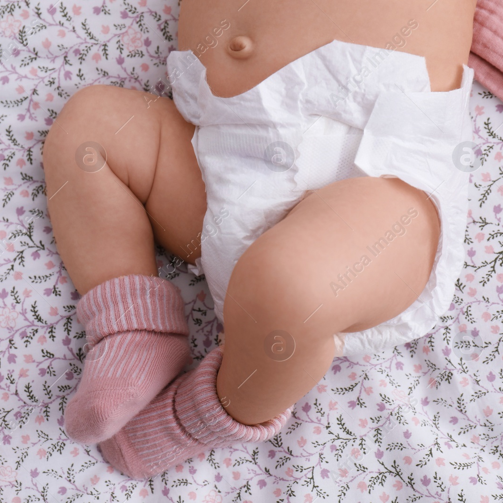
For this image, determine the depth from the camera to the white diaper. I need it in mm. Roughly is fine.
356
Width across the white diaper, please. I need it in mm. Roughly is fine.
154
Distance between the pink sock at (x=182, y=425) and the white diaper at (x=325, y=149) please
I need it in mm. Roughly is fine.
163
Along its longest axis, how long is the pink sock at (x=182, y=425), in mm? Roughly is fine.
105
